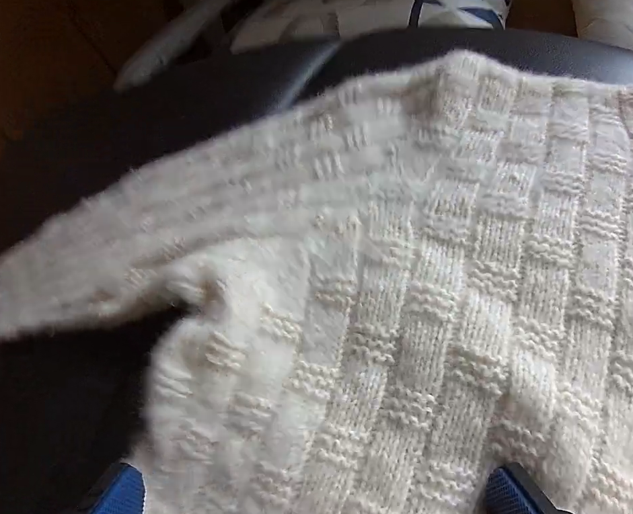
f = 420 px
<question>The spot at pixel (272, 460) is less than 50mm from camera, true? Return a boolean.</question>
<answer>false</answer>
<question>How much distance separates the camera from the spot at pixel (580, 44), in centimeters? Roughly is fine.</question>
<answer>20cm or so.</answer>
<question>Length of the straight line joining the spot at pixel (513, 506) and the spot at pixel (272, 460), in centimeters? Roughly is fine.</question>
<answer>Around 7cm, point to point.</answer>
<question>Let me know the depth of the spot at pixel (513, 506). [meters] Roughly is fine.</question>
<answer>0.08m, roughly.</answer>
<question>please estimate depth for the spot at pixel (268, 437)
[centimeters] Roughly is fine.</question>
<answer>Its depth is about 12cm.</answer>
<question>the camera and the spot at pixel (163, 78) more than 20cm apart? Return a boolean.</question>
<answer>true</answer>
